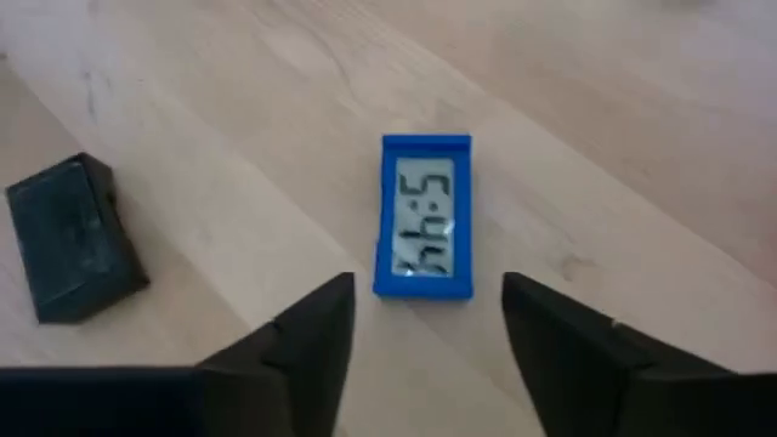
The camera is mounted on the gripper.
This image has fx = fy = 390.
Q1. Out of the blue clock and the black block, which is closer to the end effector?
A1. blue clock

